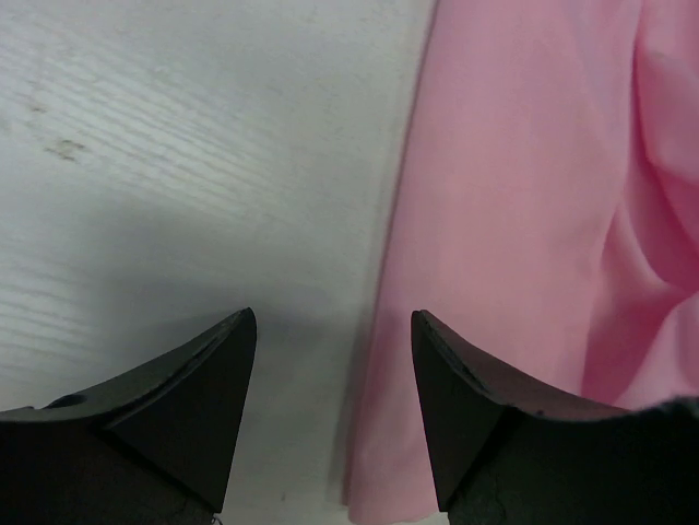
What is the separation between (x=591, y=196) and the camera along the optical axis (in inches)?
8.08

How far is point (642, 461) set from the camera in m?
0.038

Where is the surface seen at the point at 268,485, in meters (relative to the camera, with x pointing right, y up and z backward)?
(-0.030, -0.082, -0.161)

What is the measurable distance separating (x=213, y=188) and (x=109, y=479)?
0.316 ft

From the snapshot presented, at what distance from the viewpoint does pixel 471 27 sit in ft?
0.547

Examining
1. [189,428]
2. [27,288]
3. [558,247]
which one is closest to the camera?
[189,428]

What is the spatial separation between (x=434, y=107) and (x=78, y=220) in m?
0.129

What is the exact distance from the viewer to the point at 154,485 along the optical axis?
74mm

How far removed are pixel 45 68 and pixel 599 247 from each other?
23.7 centimetres

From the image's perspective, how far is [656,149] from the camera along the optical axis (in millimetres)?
220

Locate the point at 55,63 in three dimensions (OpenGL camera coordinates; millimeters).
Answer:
(-81, 56, -117)

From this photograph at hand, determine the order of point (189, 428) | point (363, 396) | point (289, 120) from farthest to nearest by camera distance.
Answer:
point (363, 396)
point (289, 120)
point (189, 428)

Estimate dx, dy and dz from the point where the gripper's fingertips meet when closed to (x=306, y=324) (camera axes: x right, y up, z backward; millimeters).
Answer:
(-10, -4, -9)

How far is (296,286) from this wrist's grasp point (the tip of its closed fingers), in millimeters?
18

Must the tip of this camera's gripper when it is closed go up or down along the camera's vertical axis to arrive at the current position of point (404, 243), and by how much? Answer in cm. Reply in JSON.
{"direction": "up", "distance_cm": 2.7}

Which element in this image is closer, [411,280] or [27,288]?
[27,288]

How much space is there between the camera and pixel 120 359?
0.134 metres

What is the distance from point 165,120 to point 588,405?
131 millimetres

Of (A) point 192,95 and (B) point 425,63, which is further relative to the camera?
(B) point 425,63

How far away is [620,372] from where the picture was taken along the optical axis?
0.226 meters

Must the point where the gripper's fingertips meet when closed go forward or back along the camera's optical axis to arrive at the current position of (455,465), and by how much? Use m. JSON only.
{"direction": "back", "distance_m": 0.060}

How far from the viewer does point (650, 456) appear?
0.037m

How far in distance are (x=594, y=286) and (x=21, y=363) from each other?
24.5 centimetres

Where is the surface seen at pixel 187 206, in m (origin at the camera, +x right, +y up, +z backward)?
(-0.051, 0.019, -0.136)

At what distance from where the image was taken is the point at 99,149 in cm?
12.4

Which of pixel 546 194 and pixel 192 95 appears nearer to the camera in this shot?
pixel 192 95

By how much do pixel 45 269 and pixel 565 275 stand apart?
8.41 inches
